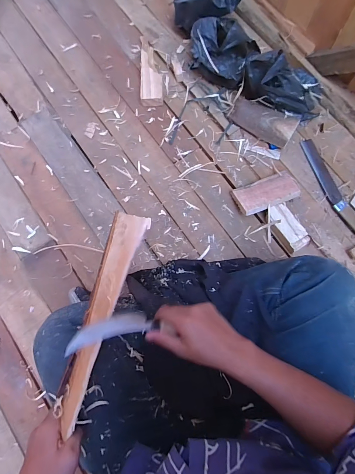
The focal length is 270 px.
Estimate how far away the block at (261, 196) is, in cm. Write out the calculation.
Opposite edges: (236, 204), (296, 182)
Real span ≈ 15.8 cm
Span in the image = √((296 − 236)² + (204 − 182)²) = 64 px
Distance from the camera = focal length × real span / span in the image = 270 × 15.8 / 64 = 66.7 cm
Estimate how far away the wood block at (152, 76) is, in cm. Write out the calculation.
Opposite edges: (145, 39), (145, 106)
Real span ≈ 19.0 cm
Span in the image = 106 − 39 = 67 px
Distance from the camera = focal length × real span / span in the image = 270 × 19.0 / 67 = 76.6 cm
